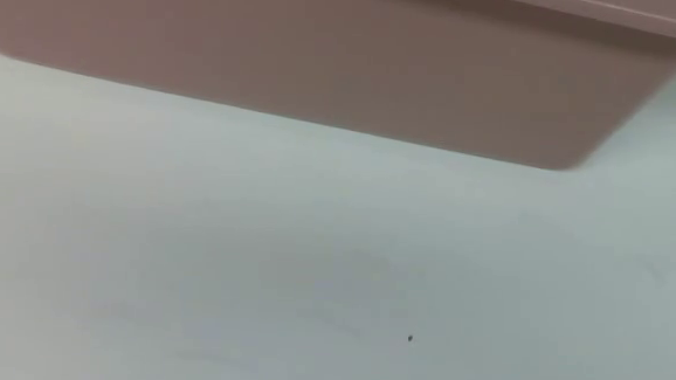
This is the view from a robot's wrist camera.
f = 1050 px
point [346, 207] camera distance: 27.9 cm.
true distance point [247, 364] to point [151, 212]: 4.7 cm.
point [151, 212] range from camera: 26.7 cm.
